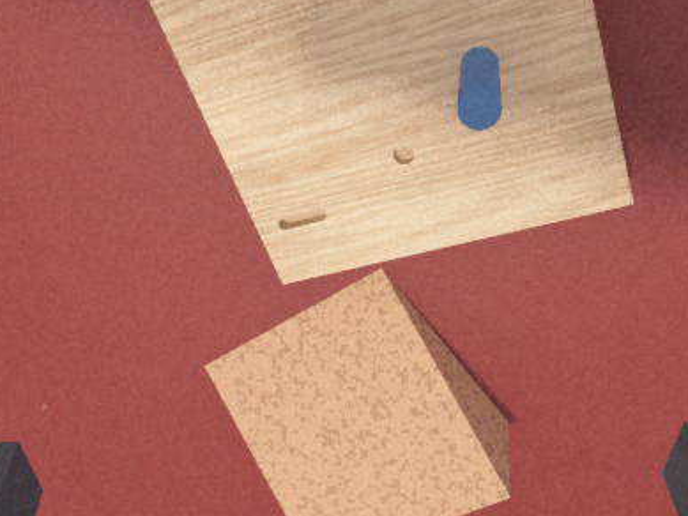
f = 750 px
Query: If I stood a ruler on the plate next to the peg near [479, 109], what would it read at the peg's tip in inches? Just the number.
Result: 1.4
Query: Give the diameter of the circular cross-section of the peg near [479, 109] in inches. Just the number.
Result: 0.4
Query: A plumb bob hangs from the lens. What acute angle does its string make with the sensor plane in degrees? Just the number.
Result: 57
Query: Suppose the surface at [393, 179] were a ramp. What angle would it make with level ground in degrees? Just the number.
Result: 0
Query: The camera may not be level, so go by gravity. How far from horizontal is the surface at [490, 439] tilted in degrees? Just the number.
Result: 90
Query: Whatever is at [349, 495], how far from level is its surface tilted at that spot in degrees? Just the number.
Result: 24
